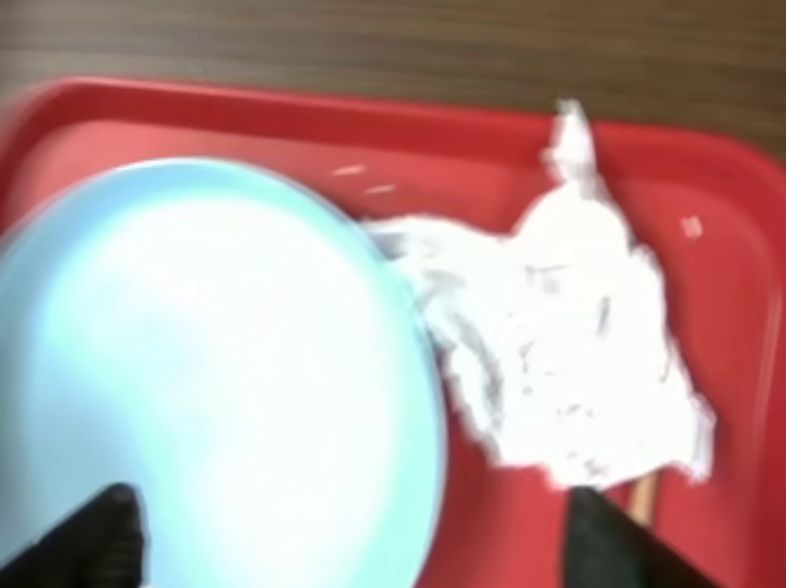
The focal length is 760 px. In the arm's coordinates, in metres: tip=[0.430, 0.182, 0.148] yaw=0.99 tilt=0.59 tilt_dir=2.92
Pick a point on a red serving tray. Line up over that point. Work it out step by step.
Red serving tray: at (733, 224)
Where the gripper would land: (461, 411)
Error right in the image ≈ 0.082 m
Error up in the image ≈ 0.057 m
Image right, in the arm's axes = (cos(yaw), sin(yaw)) = (cos(0.99), sin(0.99)) = (0.549, 0.836)
Image up, in the arm's axes = (-sin(yaw), cos(yaw)) = (-0.836, 0.549)
Move = error right × image right + error up × image up = 0.082 × (0.549, 0.836) + 0.057 × (-0.836, 0.549) = (-0.003, 0.100) m
New position = tip + move = (0.430, 0.182) + (-0.003, 0.100) = (0.427, 0.282) m
Distance to move = √((-0.003)² + 0.100²) = 0.100 m
Lined up to begin with (within 0.02 m)? 0.100 ≥ 0.02, so no
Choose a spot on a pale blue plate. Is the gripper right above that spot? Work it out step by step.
Pale blue plate: at (196, 363)
Where the gripper would land: (461, 411)
Error right in the image ≈ -0.096 m
Error up in the image ≈ 0.013 m
Image right, in the arm's axes = (cos(yaw), sin(yaw)) = (cos(0.99), sin(0.99)) = (0.549, 0.836)
Image up, in the arm's axes = (-sin(yaw), cos(yaw)) = (-0.836, 0.549)
Move = error right × image right + error up × image up = -0.096 × (0.549, 0.836) + 0.013 × (-0.836, 0.549) = (-0.064, -0.073) m
New position = tip + move = (0.430, 0.182) + (-0.064, -0.073) = (0.366, 0.109) m
Distance to move = √((-0.064)² + (-0.073)²) = 0.097 m
Lined up (within 0.02 m)? 0.097 ≥ 0.02, so no
